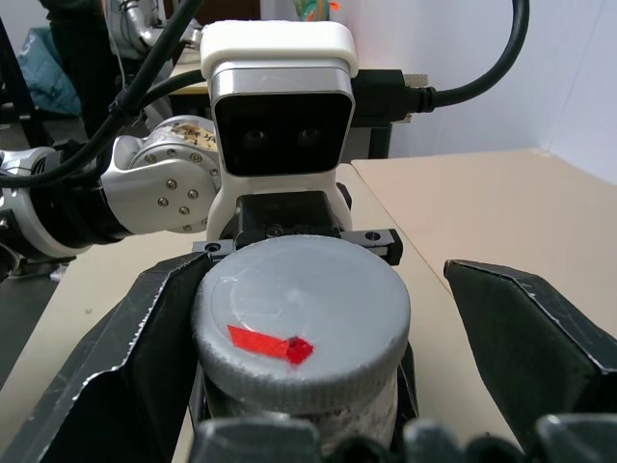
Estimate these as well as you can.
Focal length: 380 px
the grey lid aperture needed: 4.1 cm
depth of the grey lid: 7.2 cm
